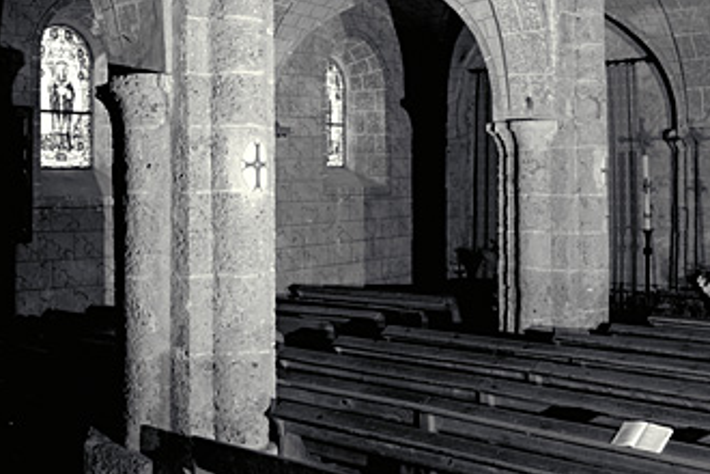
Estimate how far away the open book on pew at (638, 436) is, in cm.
514.1
